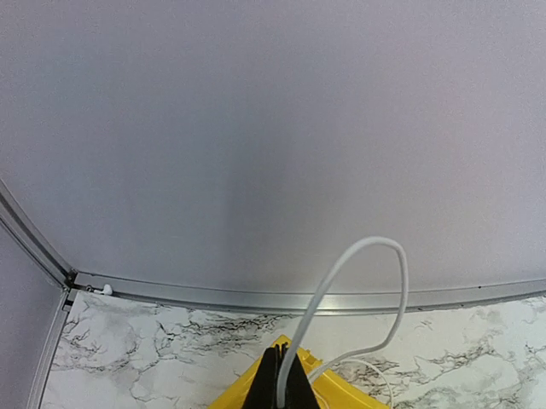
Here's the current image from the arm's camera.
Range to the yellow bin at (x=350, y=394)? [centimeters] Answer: roughly 19.8 centimeters
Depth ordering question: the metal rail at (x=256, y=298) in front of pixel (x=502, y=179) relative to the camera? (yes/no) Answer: no
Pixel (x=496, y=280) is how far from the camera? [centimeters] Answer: roughly 32.8 centimeters
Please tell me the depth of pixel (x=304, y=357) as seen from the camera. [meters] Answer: roughly 0.223 meters
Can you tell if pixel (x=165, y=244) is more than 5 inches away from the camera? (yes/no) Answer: yes
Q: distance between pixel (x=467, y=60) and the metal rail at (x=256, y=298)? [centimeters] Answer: roughly 32.7 centimeters
